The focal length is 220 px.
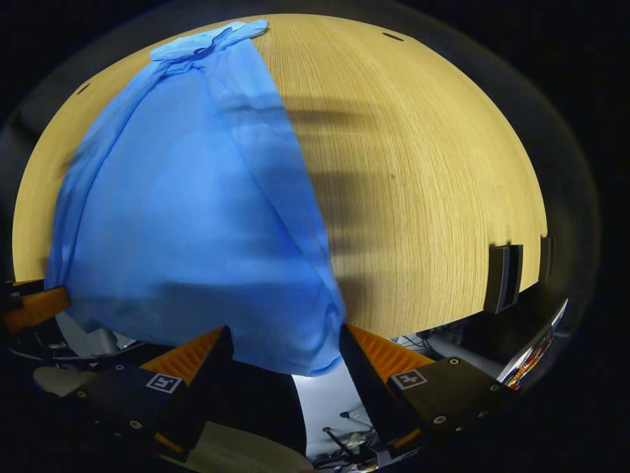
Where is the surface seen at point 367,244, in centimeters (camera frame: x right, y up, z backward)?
(3.7, -0.6, -14.5)

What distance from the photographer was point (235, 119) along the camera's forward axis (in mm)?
138

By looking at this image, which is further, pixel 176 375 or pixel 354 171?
pixel 354 171

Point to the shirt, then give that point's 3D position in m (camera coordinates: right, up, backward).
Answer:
(187, 217), at (-0.090, 0.017, -0.130)

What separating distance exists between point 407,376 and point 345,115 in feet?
0.670

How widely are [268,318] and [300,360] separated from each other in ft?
0.156

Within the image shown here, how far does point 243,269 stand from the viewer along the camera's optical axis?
133mm

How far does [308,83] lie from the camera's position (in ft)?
0.504

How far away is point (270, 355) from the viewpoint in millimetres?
132

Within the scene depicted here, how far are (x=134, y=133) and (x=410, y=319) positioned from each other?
318mm

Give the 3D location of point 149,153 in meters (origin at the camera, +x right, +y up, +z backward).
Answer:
(-0.139, 0.085, -0.126)

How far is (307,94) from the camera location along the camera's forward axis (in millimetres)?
151

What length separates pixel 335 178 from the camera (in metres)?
0.146

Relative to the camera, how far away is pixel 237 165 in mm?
135

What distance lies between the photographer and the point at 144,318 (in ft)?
0.386

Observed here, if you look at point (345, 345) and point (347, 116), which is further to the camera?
point (347, 116)

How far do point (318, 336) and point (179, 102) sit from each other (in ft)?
0.884

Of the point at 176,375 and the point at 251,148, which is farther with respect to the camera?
the point at 251,148
